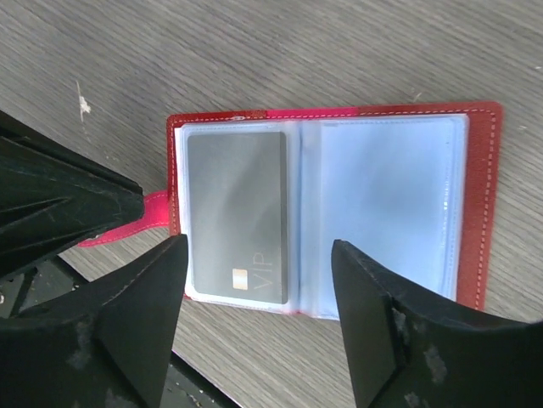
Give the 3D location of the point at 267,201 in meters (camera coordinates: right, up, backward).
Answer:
(-0.002, 0.001, -0.183)

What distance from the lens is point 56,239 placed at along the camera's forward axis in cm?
16.0

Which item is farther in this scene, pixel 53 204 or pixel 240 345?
pixel 240 345

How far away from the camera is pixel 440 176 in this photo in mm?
158

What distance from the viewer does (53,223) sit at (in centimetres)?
15.5

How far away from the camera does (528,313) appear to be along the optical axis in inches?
6.41

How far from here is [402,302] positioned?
8.2 centimetres

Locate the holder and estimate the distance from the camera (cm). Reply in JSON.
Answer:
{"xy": [488, 195], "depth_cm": 15.8}

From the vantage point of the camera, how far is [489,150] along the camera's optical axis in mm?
155

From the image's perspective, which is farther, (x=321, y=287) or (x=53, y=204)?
(x=321, y=287)

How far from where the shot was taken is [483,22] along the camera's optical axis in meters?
0.151

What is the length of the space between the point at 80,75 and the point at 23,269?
0.400 ft

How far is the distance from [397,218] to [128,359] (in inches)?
4.90

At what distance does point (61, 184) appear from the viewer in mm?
147

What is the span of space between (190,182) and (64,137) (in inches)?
3.76

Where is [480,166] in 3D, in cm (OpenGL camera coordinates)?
(8.8, 1.6, -15.6)

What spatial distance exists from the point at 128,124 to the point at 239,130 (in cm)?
7.2

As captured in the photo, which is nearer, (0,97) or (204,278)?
(204,278)
